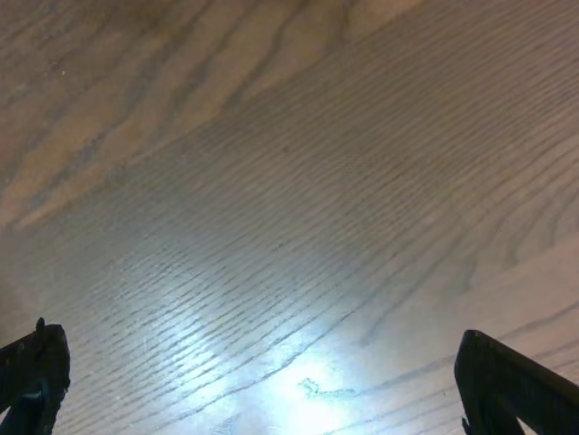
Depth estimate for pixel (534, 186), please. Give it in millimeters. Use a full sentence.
The depth of pixel (534, 186) is 256 mm.

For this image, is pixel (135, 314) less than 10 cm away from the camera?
no

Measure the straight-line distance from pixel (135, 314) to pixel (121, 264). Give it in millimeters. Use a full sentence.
A string stretched from pixel (135, 314) to pixel (121, 264) would measure 34 mm.

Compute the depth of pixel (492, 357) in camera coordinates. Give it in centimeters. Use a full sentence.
Pixel (492, 357) has a depth from the camera of 8.5 cm.

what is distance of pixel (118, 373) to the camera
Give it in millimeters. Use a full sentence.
Seen from the camera, pixel (118, 373) lies at a depth of 246 mm.

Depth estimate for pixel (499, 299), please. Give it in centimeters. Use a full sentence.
From where the picture was taken, pixel (499, 299) is about 26.9 cm away.

